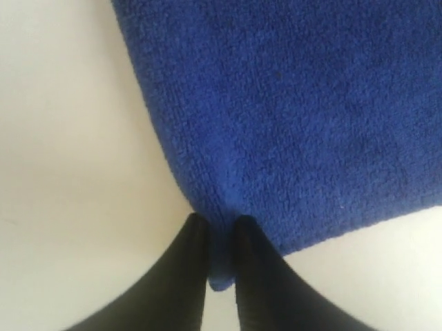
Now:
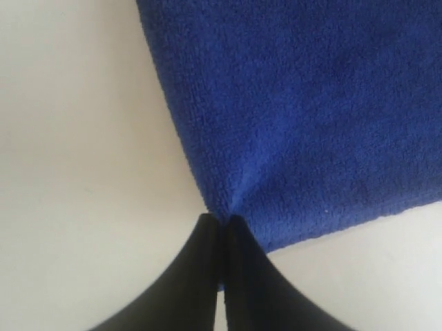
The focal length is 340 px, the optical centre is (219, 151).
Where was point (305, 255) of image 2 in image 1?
hidden
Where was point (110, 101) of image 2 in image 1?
[35, 108]
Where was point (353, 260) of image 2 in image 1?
[350, 294]
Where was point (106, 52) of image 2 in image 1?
[26, 44]
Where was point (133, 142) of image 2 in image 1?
[69, 160]
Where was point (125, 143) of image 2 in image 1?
[58, 162]
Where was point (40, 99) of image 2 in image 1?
out of view
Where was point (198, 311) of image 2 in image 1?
on the gripper
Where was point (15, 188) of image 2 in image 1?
out of view
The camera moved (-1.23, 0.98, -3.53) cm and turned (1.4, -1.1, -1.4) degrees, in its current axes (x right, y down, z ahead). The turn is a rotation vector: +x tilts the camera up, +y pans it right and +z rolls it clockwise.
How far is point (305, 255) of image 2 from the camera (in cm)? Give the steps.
Same point in image 1: hidden, so can't triangulate
Depth by eye ≈ 18.0 cm
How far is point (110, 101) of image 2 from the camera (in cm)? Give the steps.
Same point in image 1: (35, 108)
Lens distortion: small
Corrected for the turn = (35, 108) rotated by (-1.4, 1.1, 1.4) degrees = (45, 112)
Disparity in x = 45 - 110 = -65 px
Pixels from centre = 45 - 219 = -174 px
Depth = (focal length × move right - pixels from centre × move ahead) / disparity = (340 × (-1.23) - (-174) × (-3.53)) / (-65) = (-418.2 - 614.22) / (-65) = -1032.42 / (-65) = 15.9 cm
